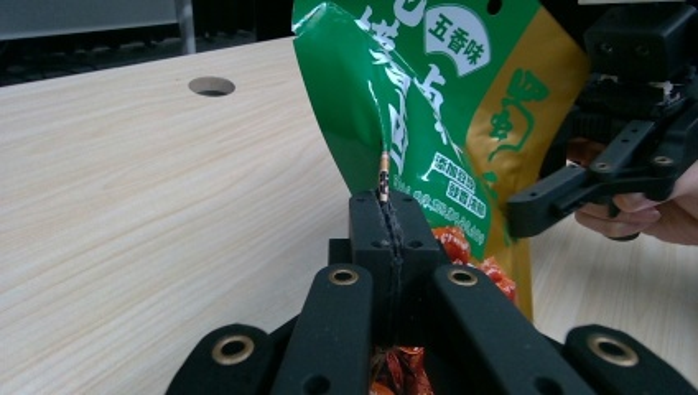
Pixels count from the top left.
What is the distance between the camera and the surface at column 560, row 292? 0.272 metres.
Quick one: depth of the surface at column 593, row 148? 0.228 metres.
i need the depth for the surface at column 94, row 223 0.239 metres.
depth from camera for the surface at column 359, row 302 0.063 metres.
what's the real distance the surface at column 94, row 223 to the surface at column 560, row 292 0.339 metres.
